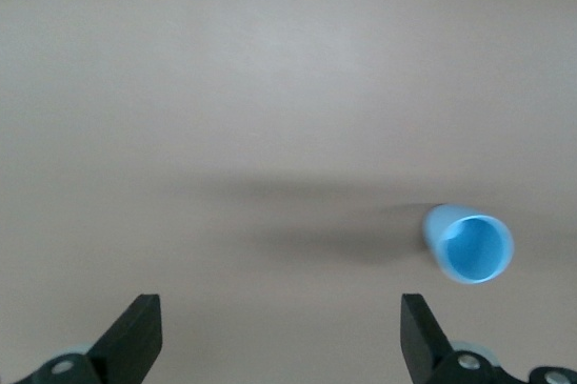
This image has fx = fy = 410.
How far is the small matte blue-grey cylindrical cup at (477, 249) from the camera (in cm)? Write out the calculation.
Real span ~ 10.8 cm
Endpoints: (423, 227), (509, 263)
Span in pixels = sqrt((509 - 423)**2 + (263 - 227)**2) = 93 px
Distance = focal length * real span / span in pixels = 410 * 10.8 / 93 = 47.6 cm
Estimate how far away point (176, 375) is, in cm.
58.0
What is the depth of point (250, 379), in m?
0.58
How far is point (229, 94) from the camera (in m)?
0.52
